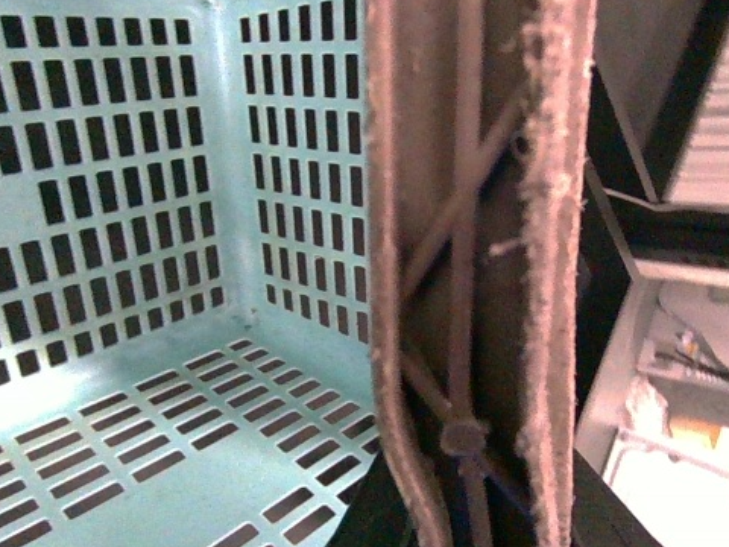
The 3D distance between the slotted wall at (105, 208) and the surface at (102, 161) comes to 2.4 cm.
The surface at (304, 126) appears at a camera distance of 30.6 cm.
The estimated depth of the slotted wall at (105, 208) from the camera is 31.9 cm.
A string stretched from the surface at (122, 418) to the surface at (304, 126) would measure 17.7 cm.
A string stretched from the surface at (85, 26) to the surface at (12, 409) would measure 18.9 cm.
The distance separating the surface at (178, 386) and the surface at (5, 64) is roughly 17.7 cm.
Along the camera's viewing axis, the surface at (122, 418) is 32.1 cm out.
